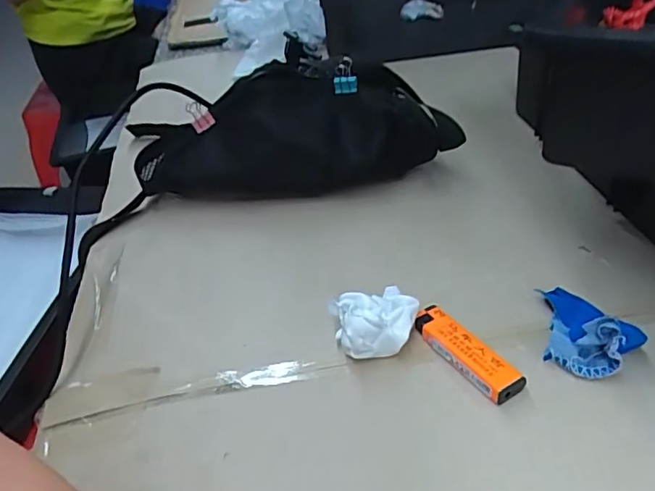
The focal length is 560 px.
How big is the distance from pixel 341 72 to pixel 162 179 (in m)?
0.19

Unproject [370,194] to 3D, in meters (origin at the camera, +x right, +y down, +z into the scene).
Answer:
(0.041, -0.048, 0.524)

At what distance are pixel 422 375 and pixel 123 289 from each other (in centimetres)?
24.4

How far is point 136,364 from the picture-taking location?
373mm

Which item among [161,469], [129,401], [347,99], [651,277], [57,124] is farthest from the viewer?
[57,124]

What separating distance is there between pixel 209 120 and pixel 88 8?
0.87 metres

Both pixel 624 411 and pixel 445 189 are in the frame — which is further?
pixel 445 189

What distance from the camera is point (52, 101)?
3.970ft

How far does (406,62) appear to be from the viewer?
29.61 inches

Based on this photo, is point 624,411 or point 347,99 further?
point 347,99

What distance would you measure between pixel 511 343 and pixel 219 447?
19.6 centimetres

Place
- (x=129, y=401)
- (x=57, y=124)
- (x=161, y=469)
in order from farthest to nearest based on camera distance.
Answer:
(x=57, y=124)
(x=129, y=401)
(x=161, y=469)

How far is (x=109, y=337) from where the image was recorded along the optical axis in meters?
0.40

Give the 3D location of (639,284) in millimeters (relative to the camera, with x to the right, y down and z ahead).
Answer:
(227, 29, 406)

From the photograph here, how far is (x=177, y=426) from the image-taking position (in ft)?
1.11

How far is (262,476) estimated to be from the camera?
12.04 inches

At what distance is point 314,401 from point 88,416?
0.467ft

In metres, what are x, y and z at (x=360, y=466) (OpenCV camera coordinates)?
(0.018, 0.121, 0.307)

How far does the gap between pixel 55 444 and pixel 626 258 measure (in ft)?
1.37

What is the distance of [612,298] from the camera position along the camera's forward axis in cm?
40.7

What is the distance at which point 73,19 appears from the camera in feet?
3.84

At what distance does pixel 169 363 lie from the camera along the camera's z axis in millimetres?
371

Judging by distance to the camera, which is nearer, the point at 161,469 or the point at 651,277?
the point at 161,469
